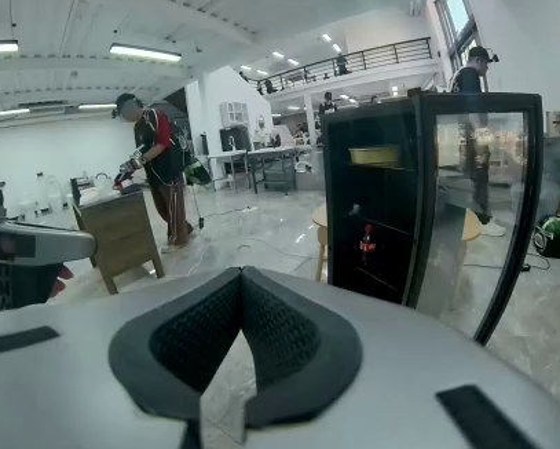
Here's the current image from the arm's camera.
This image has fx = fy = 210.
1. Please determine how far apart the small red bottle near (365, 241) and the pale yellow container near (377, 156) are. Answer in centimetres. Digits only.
33.5
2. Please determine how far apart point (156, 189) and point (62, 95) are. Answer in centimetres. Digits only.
435.8
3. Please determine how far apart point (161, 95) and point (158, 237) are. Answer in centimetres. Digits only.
415.6
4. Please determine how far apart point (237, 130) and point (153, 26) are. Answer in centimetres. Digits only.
241.8
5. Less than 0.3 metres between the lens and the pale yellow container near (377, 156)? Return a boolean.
False
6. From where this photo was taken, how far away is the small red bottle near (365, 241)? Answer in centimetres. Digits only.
79.7
